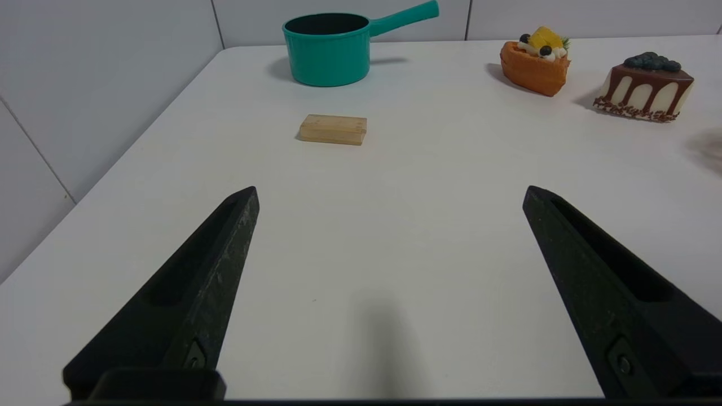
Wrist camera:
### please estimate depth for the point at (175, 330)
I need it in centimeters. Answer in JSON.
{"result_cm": 6.8}

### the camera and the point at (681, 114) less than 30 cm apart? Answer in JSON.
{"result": false}

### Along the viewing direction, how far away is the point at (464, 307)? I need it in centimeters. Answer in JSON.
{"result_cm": 21.5}

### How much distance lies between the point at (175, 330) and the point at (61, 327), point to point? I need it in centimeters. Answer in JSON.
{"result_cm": 21.1}

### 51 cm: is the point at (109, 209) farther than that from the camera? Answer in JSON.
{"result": false}

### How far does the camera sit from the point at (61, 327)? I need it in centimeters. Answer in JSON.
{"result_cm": 21.4}

